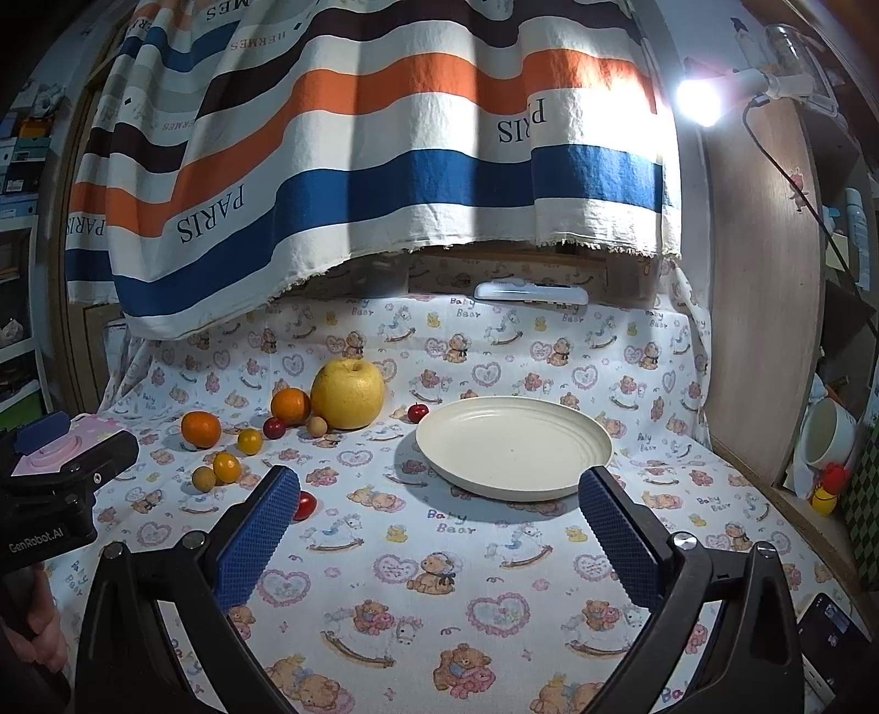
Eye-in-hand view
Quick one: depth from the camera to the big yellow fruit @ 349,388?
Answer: Around 35.7 centimeters
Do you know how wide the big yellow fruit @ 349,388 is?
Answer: Around 8.3 centimeters
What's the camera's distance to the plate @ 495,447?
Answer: Around 33.3 centimeters
